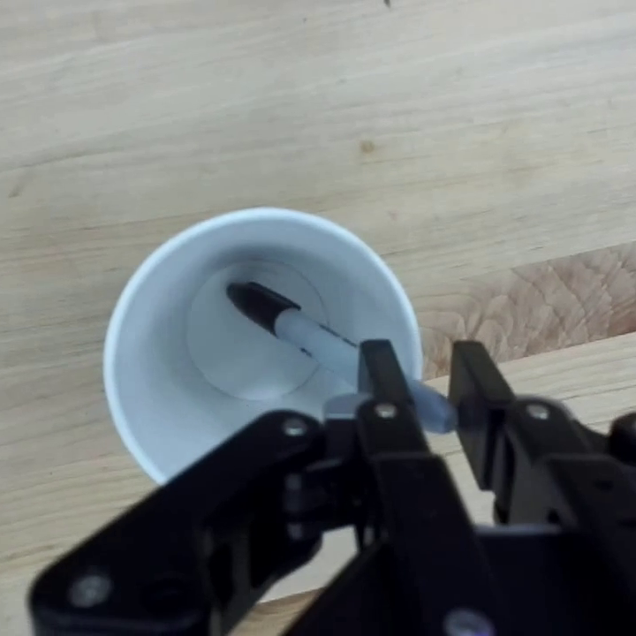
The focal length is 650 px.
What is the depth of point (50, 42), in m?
0.265
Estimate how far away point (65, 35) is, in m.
0.265
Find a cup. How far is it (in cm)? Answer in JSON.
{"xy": [200, 372], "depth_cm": 28.2}
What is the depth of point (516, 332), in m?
0.299
